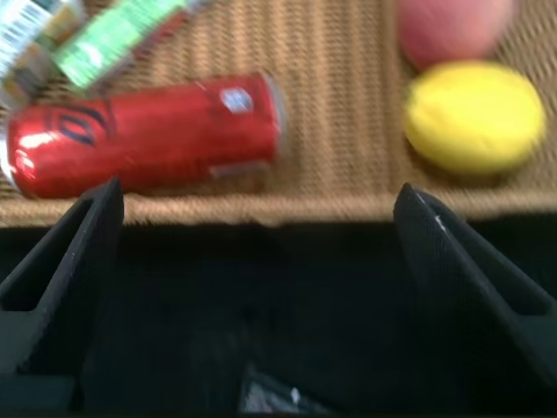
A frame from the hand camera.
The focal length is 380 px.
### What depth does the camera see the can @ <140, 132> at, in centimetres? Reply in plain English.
The camera sees the can @ <140, 132> at a depth of 21.1 centimetres.

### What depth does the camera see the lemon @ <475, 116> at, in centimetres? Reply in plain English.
The camera sees the lemon @ <475, 116> at a depth of 21.8 centimetres.

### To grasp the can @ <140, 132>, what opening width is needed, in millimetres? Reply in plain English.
For the can @ <140, 132>, the width is 55 millimetres.

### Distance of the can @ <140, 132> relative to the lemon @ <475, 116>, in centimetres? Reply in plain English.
Between the lemon @ <475, 116> and the can @ <140, 132>, the distance is 19.3 centimetres.

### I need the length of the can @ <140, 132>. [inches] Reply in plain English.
The actual length of the can @ <140, 132> is close to 6.2 inches.

